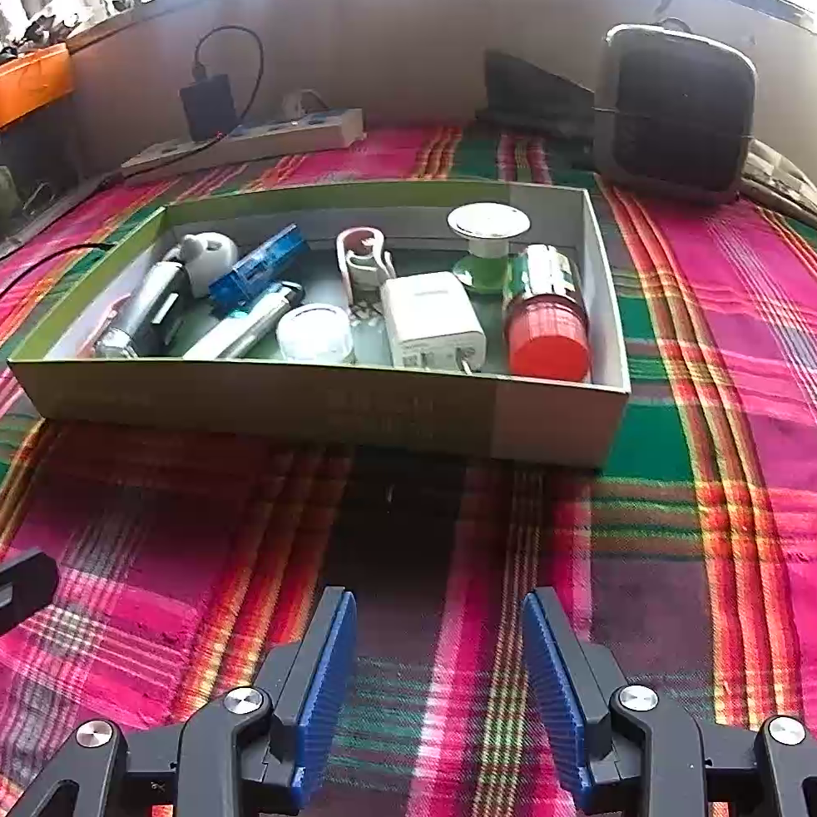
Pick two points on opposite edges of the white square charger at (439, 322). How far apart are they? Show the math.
Physical span ≈ 3.2 cm
Edges: (387, 329), (477, 318)
Span in the image = √((477 − 387)² + (329 − 318)²) = 91 px
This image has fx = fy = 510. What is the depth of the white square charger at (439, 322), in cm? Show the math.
Distance = focal length × physical span / span in the image = 510 × 3.2 / 91 = 17.9 cm
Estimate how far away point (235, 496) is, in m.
0.158
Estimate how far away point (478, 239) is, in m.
0.193
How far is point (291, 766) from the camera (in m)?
0.068
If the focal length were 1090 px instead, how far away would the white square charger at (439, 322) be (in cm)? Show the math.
Distance = focal length × physical span / span in the image = 1090 × 3.2 / 91 = 38.3 cm
